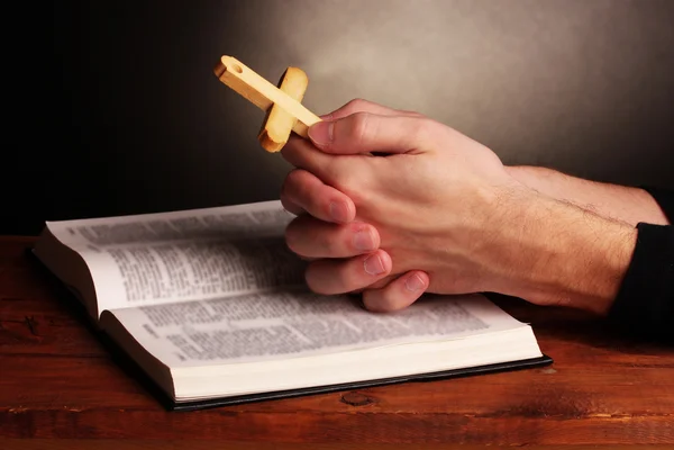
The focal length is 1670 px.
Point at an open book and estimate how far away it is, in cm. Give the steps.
Position in the image: (258, 309)
Edge pixels: (34, 251), (542, 363)
Span in pixels = √((542 − 34)² + (363 − 251)²) = 520 px
Physical span ≈ 25.0 cm
Distance = focal length × physical span ÷ span in pixels = 1670 × 25.0 ÷ 520 = 80.3 cm
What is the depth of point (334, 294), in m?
0.83
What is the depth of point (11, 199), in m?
1.11
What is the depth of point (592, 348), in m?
0.81
